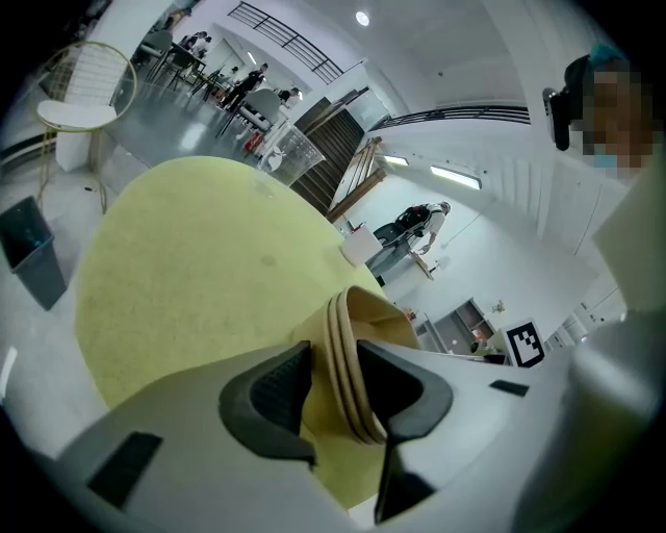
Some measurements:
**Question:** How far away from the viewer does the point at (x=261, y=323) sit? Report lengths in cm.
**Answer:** 11.1 cm.

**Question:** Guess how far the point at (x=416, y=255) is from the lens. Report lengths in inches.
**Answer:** 82.5 in.

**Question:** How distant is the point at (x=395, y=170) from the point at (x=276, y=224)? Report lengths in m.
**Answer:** 5.459 m.

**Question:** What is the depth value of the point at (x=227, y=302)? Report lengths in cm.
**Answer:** 9.9 cm.

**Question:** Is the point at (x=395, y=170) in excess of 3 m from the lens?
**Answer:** Yes.

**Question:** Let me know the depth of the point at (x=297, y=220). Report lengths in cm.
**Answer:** 31.1 cm.

